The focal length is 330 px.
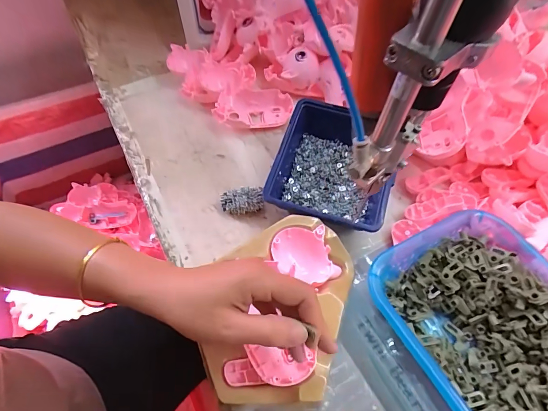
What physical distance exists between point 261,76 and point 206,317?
0.466 meters

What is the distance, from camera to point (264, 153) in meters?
0.490

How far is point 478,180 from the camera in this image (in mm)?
451

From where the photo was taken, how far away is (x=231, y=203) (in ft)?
1.396

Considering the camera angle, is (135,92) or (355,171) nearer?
(355,171)

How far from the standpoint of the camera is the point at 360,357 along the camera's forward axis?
34.0cm

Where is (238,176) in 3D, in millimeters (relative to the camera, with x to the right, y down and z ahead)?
(-52, -43, 476)

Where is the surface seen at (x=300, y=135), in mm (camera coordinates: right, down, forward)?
(37, -99, 462)

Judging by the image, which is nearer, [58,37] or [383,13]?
[383,13]

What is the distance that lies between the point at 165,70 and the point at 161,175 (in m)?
0.238

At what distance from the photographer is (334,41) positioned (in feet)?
1.569

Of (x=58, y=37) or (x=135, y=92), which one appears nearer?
(x=135, y=92)

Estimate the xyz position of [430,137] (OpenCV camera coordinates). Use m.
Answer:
(0.203, -0.088, 0.423)

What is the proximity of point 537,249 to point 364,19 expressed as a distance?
1.044 feet

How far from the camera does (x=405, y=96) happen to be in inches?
6.34

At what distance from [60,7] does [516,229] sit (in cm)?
97.5

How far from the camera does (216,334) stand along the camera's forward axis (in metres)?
0.226

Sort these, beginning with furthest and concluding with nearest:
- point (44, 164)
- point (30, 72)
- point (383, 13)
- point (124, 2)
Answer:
point (44, 164), point (30, 72), point (124, 2), point (383, 13)

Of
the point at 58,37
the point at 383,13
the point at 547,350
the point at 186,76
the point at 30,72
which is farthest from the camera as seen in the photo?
the point at 30,72

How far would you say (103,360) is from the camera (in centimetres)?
45.4

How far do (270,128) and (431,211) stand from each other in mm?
268

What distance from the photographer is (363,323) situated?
36.2 centimetres

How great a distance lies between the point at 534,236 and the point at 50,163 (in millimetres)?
1341
